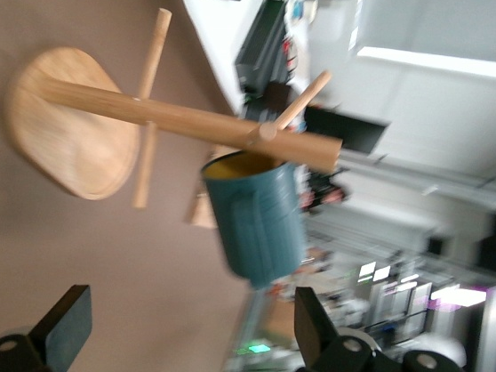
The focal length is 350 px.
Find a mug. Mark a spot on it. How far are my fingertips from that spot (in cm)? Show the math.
Where the fingertips would meet: pixel (194, 292), depth ≈ 16.4 cm
Mug: pixel (253, 198), depth ≈ 26.0 cm
Forward = object depth − fingertip depth = 26.0 − 16.4 = 9.6 cm
Right of the fingertips ≈ 3.9 cm
Down from the fingertips ≈ -3.5 cm
Straight-line distance = √(forward² + right² + down²) = √(9.6² + 3.9² + (-3.5)²) = 10.9 cm
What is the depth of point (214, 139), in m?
0.277
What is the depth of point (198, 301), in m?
1.059
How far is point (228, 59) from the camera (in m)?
0.794
